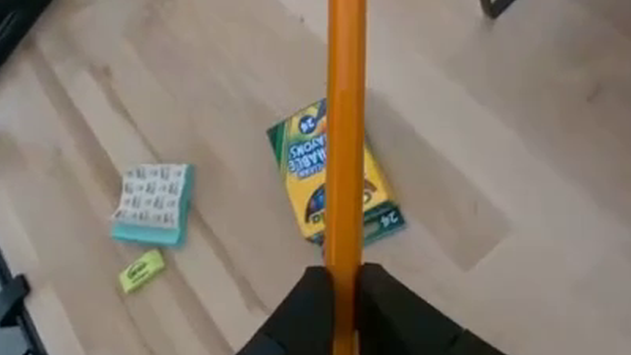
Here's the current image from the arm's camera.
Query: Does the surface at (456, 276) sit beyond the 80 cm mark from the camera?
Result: no
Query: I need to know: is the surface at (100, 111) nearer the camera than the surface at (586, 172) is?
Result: no
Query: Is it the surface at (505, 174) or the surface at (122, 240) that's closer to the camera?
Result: the surface at (505, 174)
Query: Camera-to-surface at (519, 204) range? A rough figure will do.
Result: 36 cm
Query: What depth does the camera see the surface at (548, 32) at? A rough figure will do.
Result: 38 cm
